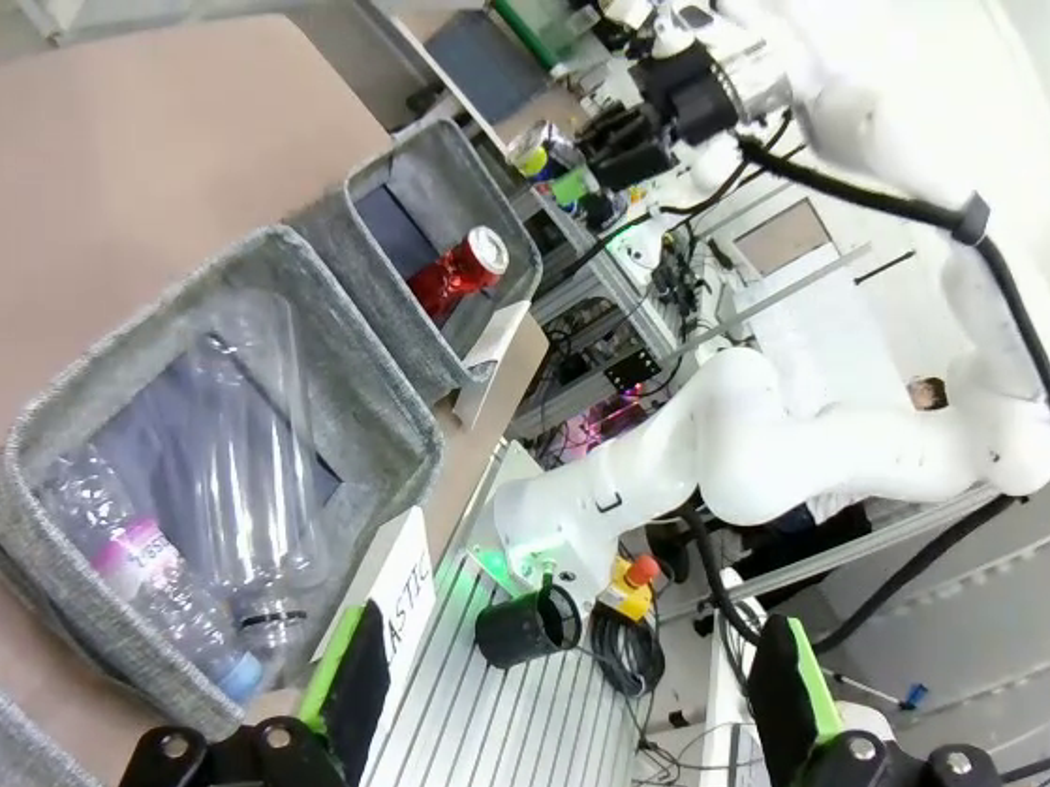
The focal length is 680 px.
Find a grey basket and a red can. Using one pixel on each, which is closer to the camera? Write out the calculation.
Grey basket: pixel (427, 192), depth ≈ 75.8 cm
Red can: pixel (474, 263), depth ≈ 61.8 cm
Compare the depths: 61.8 < 75.8
Answer: red can
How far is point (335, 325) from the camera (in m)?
0.484
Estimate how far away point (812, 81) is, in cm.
48.5
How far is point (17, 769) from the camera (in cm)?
25.1
